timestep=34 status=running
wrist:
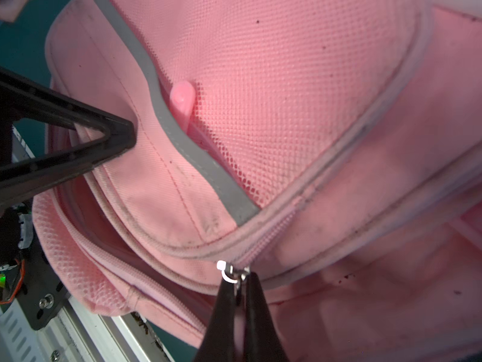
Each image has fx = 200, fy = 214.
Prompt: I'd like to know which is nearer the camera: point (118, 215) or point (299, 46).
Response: point (299, 46)

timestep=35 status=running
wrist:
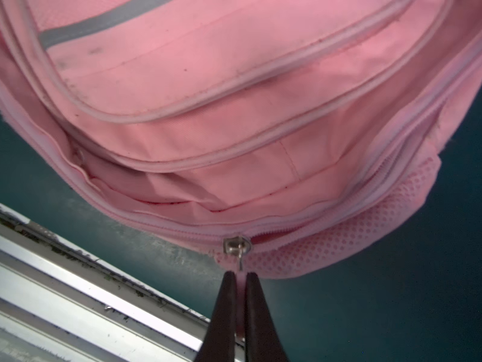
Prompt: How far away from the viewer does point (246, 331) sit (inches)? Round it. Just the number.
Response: 3

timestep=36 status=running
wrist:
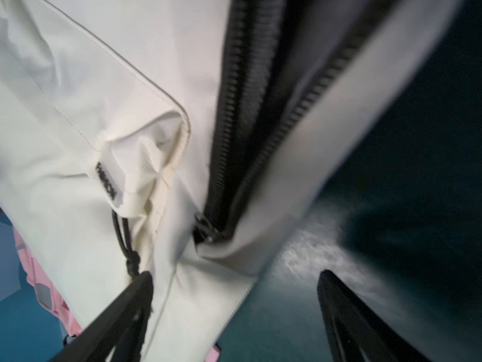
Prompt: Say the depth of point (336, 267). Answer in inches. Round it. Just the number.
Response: 4

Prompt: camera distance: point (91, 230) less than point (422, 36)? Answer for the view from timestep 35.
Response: No.

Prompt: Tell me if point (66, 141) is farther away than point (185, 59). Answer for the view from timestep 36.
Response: Yes.

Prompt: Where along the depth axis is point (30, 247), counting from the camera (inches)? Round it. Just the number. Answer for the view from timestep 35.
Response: 6

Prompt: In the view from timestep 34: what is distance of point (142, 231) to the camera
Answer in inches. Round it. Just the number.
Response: 4

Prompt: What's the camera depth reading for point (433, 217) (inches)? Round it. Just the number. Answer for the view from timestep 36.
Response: 4

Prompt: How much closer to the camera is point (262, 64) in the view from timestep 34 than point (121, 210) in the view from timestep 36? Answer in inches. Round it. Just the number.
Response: 2

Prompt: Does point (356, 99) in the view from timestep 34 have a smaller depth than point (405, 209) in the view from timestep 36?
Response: Yes.

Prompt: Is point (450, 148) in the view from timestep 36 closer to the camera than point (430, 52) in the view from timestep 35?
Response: Yes.

